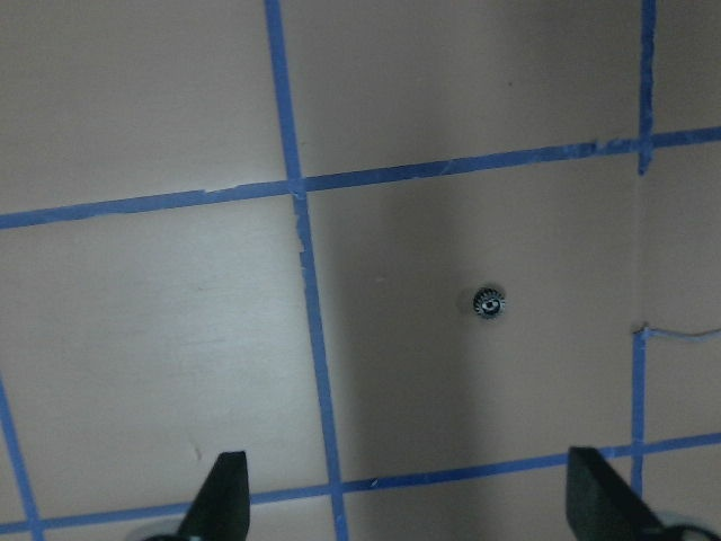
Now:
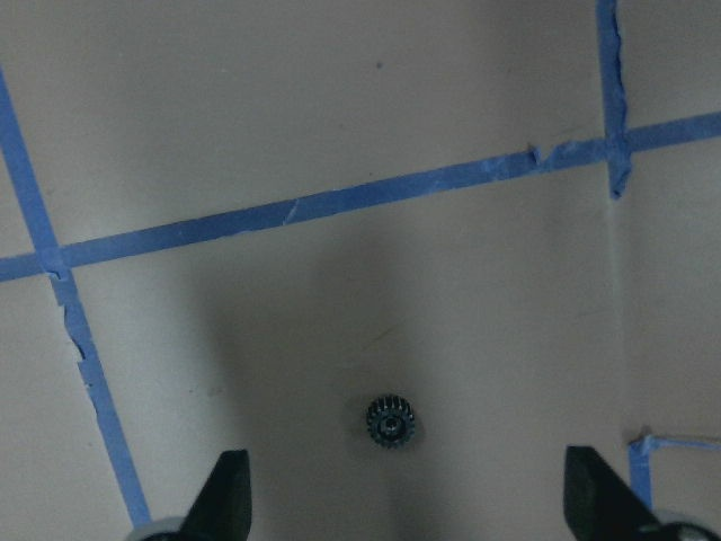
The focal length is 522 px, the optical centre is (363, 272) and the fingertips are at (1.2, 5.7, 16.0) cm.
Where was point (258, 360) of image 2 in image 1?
[411, 259]
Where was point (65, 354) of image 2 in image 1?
[294, 246]
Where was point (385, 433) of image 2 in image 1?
[486, 310]
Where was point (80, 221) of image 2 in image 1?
[317, 163]
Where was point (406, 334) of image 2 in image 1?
[505, 250]
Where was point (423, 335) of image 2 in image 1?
[515, 251]
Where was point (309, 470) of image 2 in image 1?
[433, 331]
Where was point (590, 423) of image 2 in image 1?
[611, 316]
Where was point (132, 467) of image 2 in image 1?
[320, 323]
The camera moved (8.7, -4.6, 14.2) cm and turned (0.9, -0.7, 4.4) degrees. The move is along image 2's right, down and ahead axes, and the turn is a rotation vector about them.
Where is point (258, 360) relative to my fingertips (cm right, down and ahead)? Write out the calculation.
In image 1: (411, 259)
Lens distortion: small
With the camera's turn undone = (411, 259) rotated by (-0.9, 0.7, -4.4) degrees = (417, 263)
Disparity in x = 417 - 258 = 159 px
Pixels from centre = 417 - 363 = 54 px
Depth = (focal length * move right - pixels from centre * move ahead) / disparity = (522 * 8.7 - 54 * 14.2) / 159 = (4541.4 - 766.8) / 159 = 3774.6 / 159 = 23.7 cm
Right of the camera = (x - centre x) * depth / focal length = (258 - 363) * 23.7 / 522 = -4.8 cm
Down from the camera = (y - centre y) * depth / focal length = (360 - 272) * 23.7 / 522 = 4.0 cm
Offset = (right, down, depth) - fingertips = (-4.8, 4.0, 23.7) - (1.2, 5.7, 16.0) = (-6.0, -1.7, 7.7) cm
If I closed now, would that point be between the fingertips? no
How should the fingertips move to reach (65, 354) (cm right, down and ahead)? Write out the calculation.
In image 1: (294, 246)
Lens distortion: small
With the camera's turn undone = (294, 246) rotated by (-0.9, 0.7, -4.4) degrees = (299, 259)
Disparity in x = 299 - 65 = 234 px
Pixels from centre = 299 - 363 = -64 px
Depth = (focal length * move right - pixels from centre * move ahead) / disparity = (522 * 8.7 - (-64) * 14.2) / 234 = (4541.4 - (-908.8)) / 234 = 5450.2 / 234 = 23.3 cm
Right of the camera = (x - centre x) * depth / focal length = (65 - 363) * 23.3 / 522 = -13.3 cm
Down from the camera = (y - centre y) * depth / focal length = (354 - 272) * 23.3 / 522 = 3.7 cm
Offset = (right, down, depth) - fingertips = (-13.3, 3.7, 23.3) - (1.2, 5.7, 16.0) = (-14.5, -2.0, 7.3) cm
If I closed now, would that point be between the fingertips? no
